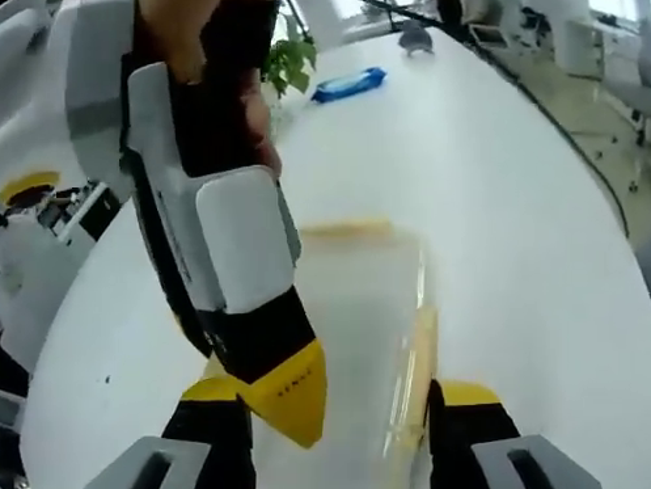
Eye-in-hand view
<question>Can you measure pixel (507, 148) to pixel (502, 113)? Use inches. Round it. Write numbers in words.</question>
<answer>Four inches.</answer>
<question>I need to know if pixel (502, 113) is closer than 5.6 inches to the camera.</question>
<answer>No.</answer>
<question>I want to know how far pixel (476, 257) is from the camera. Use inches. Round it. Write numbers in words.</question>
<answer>Eight inches.</answer>
